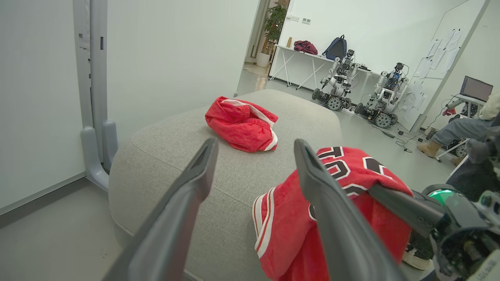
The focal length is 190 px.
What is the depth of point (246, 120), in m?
0.473
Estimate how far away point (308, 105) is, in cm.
112.1
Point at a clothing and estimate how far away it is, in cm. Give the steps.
Position in the image: (240, 120)
Opposite edges: (205, 114), (275, 134)
Span in pixels = sqrt((275 - 205)^2 + (134 - 114)^2) = 73 px
Real span ≈ 18.3 cm
Depth = focal length * real span / span in pixels = 190 * 18.3 / 73 = 47.6 cm
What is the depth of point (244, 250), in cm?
34.3
